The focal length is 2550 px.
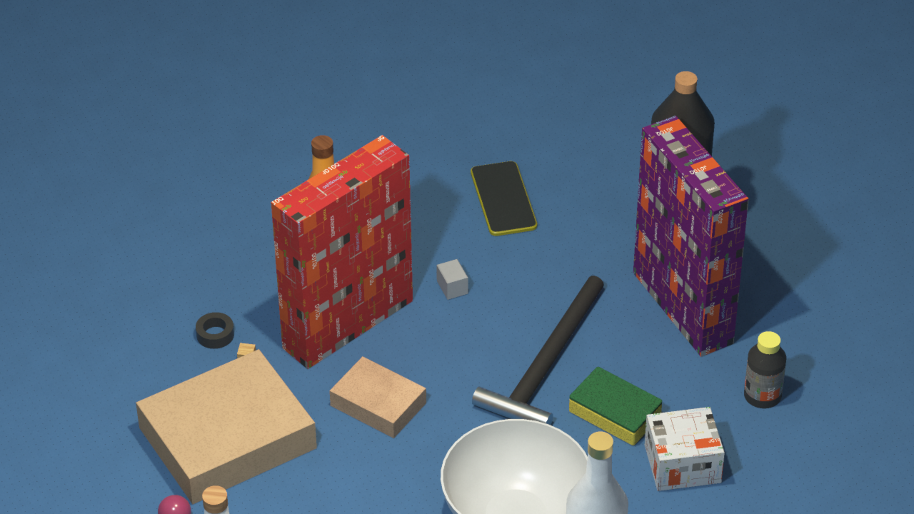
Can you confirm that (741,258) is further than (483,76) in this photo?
No

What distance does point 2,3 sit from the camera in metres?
4.118

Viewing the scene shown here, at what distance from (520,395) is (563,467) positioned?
0.149m

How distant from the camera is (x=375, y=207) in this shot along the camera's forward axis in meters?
3.448

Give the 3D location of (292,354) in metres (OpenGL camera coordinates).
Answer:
(-0.229, -0.136, -3.557)

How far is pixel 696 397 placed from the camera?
3.503m

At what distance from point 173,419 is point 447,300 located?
0.459 m

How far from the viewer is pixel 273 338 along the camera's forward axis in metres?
3.586

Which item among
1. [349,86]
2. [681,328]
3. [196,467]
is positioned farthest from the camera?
[349,86]

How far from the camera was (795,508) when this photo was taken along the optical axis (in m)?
3.362

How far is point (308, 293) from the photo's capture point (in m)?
3.445

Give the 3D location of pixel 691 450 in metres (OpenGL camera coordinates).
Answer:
(0.308, -0.255, -3.351)

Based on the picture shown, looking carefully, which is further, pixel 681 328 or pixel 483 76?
pixel 483 76

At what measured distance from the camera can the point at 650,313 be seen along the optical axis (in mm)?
3617

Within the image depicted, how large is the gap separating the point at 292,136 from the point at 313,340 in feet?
1.577

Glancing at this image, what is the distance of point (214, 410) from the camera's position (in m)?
3.419

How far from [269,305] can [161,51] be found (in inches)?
23.39
